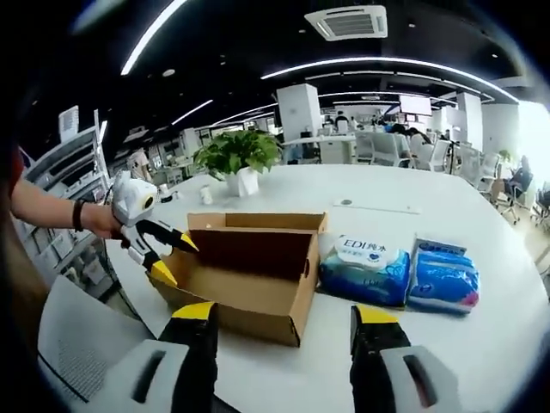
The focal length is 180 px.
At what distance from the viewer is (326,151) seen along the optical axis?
3073 mm

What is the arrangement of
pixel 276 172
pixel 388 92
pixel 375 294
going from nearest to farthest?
pixel 375 294
pixel 276 172
pixel 388 92

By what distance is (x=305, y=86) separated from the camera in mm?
4192

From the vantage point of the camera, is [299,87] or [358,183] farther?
[299,87]

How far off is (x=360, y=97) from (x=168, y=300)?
689.4cm

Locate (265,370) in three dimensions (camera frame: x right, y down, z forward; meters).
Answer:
(-0.025, 0.193, 0.178)

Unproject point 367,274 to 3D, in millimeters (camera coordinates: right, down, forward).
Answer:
(120, 75, 235)

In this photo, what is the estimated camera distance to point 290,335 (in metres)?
0.187

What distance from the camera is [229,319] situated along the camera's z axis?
0.692 ft

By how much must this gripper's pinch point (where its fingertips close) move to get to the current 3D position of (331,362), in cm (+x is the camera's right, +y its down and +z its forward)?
(4.9, 12.3, 4.7)

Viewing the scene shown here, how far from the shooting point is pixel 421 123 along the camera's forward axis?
7.443 ft

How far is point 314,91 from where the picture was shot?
4.484m

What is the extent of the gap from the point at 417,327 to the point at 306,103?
5.596 metres

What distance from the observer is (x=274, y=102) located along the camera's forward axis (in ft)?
16.373

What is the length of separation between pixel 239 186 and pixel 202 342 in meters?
0.750

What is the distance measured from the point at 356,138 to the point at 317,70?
2931 mm

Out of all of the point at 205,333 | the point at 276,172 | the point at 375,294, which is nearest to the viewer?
the point at 205,333

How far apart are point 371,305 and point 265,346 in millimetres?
170

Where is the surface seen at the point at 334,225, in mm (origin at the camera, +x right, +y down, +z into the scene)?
(132, 10, 460)

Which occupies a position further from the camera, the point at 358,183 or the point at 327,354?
the point at 358,183

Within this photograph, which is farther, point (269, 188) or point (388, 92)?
point (388, 92)

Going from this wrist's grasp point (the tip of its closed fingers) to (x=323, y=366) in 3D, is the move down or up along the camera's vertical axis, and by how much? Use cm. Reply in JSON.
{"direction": "down", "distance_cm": 12.7}

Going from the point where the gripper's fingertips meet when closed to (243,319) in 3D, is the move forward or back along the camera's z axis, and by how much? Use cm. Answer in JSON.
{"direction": "forward", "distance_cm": 6.9}

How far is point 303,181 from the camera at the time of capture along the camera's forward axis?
0.840 meters

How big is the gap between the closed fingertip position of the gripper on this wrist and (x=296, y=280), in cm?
19.8

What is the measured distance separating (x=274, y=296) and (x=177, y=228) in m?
0.524

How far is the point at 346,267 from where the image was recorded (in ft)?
0.830
